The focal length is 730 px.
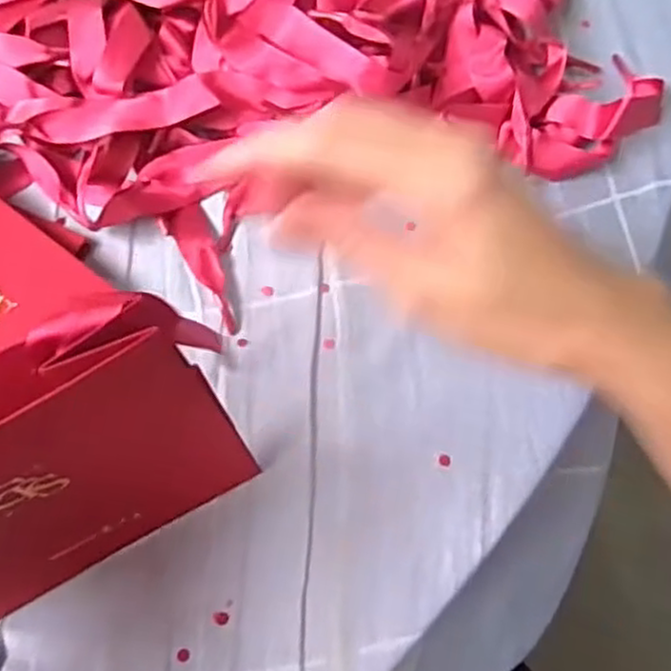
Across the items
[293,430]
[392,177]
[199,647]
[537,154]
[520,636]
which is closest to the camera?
[392,177]

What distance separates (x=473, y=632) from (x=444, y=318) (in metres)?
0.27

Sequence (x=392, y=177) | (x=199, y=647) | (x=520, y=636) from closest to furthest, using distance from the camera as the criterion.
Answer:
1. (x=392, y=177)
2. (x=199, y=647)
3. (x=520, y=636)

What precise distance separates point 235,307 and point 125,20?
0.17 m

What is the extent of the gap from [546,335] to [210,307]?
0.19m

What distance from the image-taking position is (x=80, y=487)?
0.27 m

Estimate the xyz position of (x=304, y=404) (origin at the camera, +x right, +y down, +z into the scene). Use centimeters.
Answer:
(-1.5, 3.2, 34.6)

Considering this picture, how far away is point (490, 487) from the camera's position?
1.067 ft

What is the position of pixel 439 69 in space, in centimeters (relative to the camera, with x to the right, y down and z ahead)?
(5.7, -14.8, 40.0)

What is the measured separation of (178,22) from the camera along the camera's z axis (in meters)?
0.40

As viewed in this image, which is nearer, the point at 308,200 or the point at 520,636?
the point at 308,200

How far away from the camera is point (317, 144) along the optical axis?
21.8 cm

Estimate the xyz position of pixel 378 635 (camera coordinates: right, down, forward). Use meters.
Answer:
(0.017, 0.121, 0.304)

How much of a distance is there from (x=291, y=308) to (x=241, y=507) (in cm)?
10.0

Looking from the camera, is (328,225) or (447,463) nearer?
(328,225)

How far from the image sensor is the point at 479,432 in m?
0.34

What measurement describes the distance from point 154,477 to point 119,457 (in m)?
0.03

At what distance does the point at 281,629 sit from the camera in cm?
30.8

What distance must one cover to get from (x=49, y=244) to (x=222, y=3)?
0.525 feet

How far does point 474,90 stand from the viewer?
385 mm

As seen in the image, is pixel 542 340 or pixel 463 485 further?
pixel 463 485

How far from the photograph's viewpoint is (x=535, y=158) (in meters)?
0.38

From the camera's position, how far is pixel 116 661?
308 millimetres
